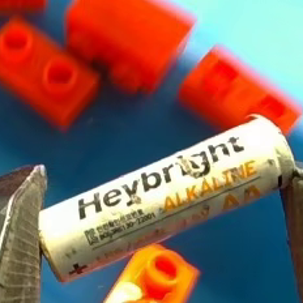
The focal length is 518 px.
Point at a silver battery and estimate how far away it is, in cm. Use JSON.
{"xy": [166, 199], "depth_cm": 9.3}
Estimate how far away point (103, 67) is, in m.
0.152
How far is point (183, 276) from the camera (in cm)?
12.4
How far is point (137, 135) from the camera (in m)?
0.151
